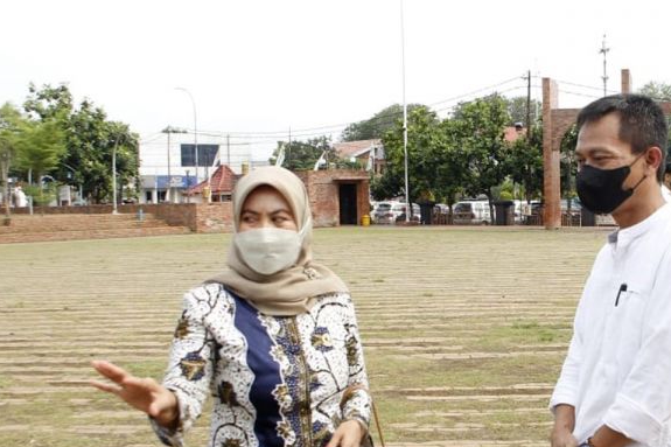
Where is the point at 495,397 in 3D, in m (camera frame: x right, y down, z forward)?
(1.21, 1.31, 6.47)

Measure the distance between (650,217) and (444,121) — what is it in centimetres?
4512

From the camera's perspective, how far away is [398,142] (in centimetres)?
4897

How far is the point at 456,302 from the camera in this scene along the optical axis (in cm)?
1183

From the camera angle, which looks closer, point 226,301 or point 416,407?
point 226,301

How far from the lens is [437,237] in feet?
104

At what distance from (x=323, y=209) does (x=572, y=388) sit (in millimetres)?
45036

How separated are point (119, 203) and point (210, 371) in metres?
50.6

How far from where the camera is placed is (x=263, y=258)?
96.4 inches

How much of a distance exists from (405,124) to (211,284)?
1786 inches

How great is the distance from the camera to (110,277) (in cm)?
1699

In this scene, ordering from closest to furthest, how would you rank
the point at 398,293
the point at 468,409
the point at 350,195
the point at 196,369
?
the point at 196,369, the point at 468,409, the point at 398,293, the point at 350,195

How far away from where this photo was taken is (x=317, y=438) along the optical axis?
2385 mm

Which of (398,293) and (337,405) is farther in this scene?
(398,293)

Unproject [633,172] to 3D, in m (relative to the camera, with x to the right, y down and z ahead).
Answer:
(0.85, -0.15, 2.49)

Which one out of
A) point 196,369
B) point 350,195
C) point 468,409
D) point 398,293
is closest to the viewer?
point 196,369

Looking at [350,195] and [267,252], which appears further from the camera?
[350,195]

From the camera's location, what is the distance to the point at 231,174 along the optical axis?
68959mm

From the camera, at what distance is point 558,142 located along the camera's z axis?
34.6m

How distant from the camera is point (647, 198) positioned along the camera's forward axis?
246cm

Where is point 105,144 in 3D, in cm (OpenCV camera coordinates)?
(-1316, -453, 5029)

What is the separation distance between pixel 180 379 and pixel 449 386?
15.6ft

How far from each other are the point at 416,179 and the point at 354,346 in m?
45.4
